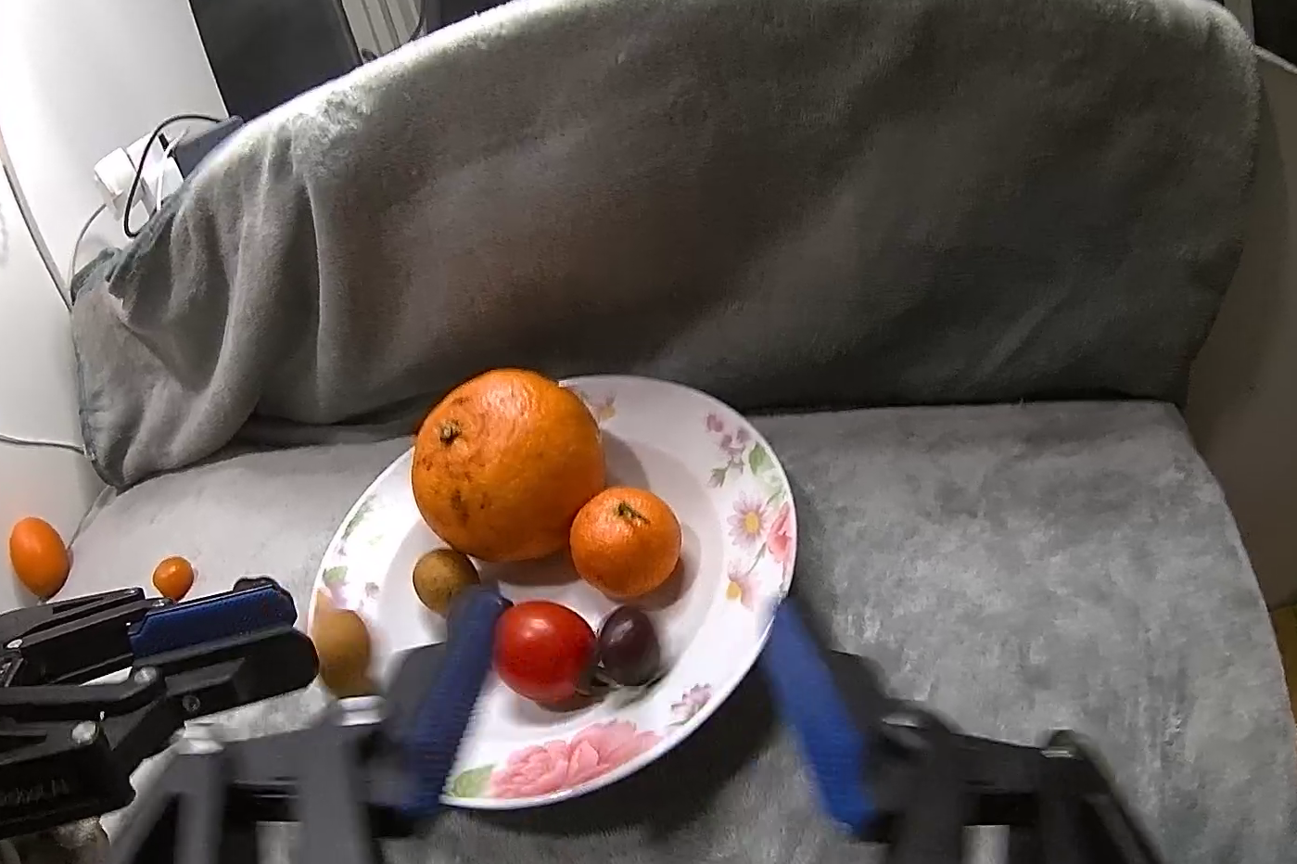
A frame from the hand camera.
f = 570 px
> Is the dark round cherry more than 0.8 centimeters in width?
Yes
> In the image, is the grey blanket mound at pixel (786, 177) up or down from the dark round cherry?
Up
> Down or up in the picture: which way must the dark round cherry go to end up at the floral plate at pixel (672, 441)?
Up
